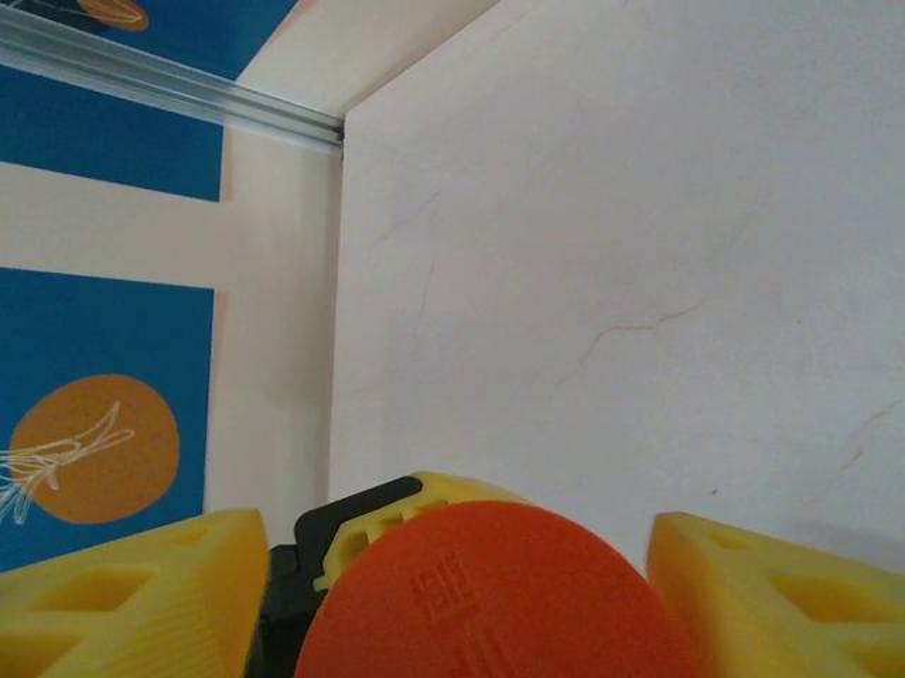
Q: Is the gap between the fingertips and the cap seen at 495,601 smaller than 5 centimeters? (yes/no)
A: Yes
